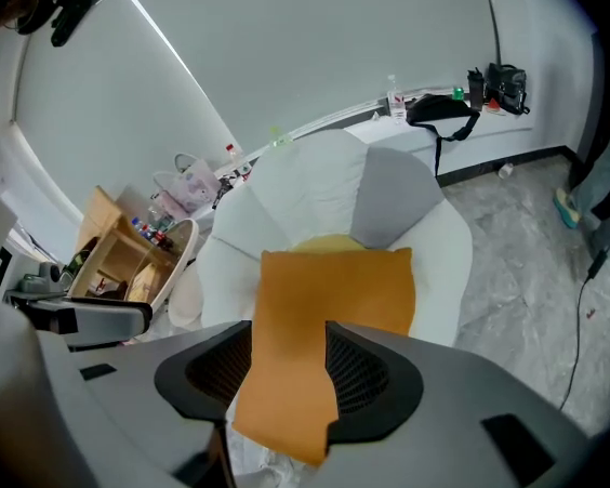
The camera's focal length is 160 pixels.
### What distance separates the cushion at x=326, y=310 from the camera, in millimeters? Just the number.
316

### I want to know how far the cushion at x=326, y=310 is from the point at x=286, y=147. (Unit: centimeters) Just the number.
53.9

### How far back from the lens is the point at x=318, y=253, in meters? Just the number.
0.406

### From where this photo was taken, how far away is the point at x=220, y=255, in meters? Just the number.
0.532

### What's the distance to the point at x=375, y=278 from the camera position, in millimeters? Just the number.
320

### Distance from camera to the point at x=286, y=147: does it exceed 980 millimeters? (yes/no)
no

